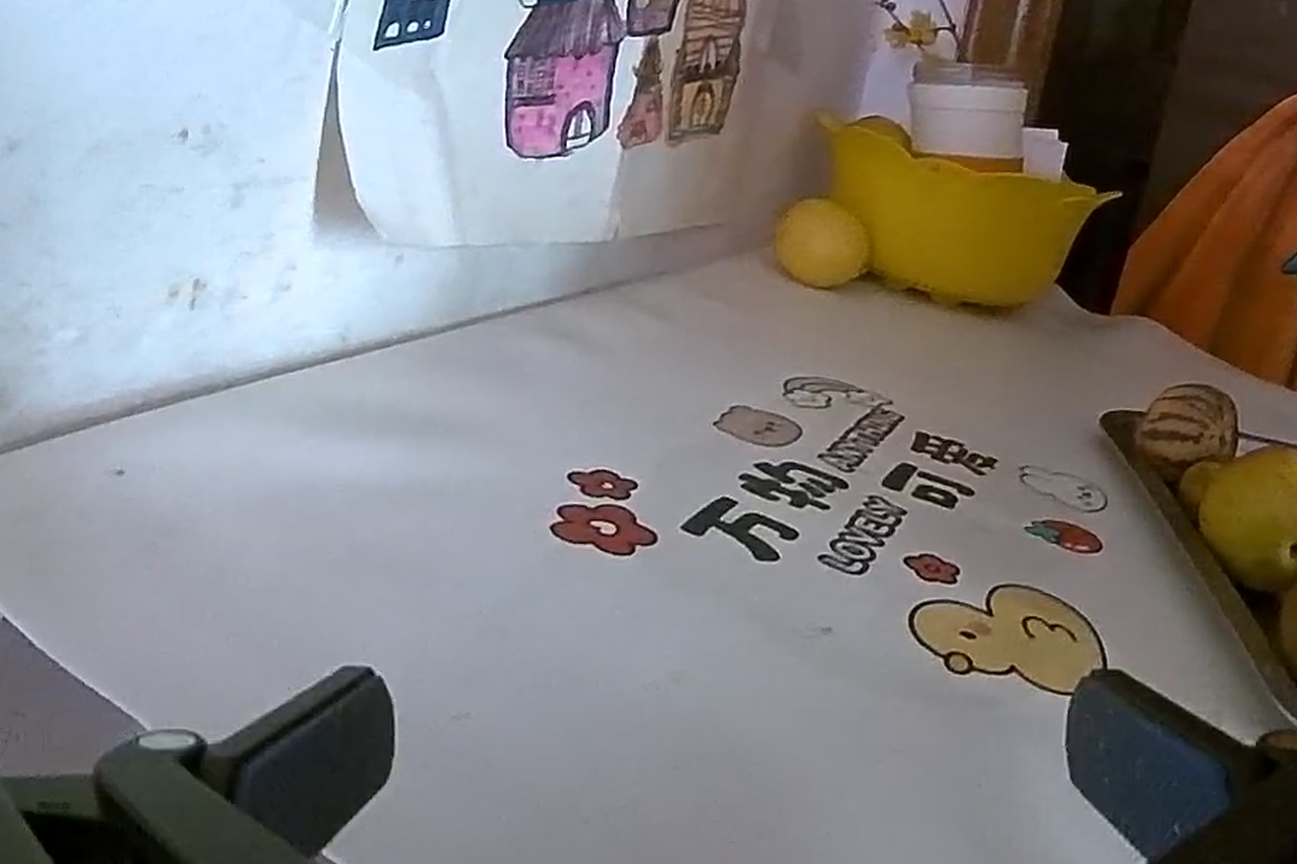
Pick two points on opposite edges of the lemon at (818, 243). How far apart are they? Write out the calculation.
Physical size ≈ 6.0 cm
Edge pixels: (775, 243), (869, 243)
Apparent size = 869 - 775 = 94 px
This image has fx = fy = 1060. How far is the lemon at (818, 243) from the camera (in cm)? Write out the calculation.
Depth = focal length * physical size / apparent size = 1060 * 6.0 / 94 = 67.7 cm
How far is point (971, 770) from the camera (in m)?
0.238
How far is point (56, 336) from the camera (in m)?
0.264
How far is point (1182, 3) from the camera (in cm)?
91.7
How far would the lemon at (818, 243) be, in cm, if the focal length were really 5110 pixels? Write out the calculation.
Depth = focal length * physical size / apparent size = 5110 * 6.0 / 94 = 326.2 cm
